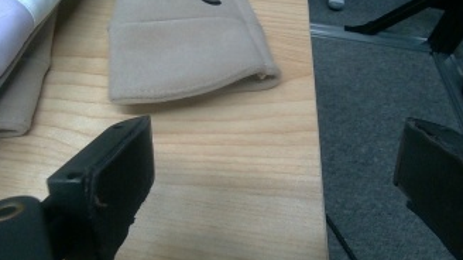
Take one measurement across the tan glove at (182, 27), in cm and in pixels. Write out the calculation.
True size: about 8.7 cm
Opposite edges: (109, 27), (261, 27)
Size in pixels = 261 - 109 = 152 px
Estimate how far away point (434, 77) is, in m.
1.179
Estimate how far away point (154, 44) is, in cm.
15.4
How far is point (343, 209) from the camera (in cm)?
80.3
